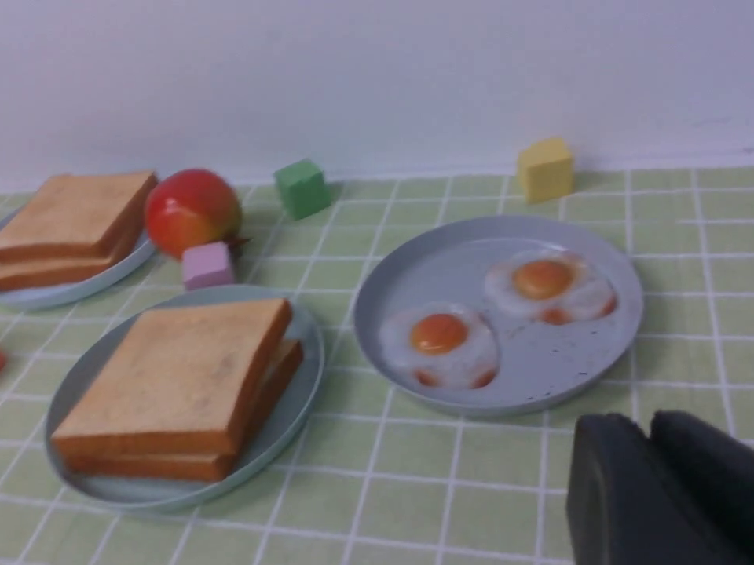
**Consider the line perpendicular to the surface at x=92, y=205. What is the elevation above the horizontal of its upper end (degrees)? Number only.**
90

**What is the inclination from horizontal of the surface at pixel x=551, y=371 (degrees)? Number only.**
1

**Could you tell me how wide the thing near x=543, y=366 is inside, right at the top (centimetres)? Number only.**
18.0

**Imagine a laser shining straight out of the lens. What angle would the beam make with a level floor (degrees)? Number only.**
39

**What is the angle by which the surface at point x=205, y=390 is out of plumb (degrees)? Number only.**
83

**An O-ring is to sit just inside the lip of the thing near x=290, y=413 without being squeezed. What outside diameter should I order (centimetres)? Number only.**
18.3

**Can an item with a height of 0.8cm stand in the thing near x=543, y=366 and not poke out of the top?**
yes

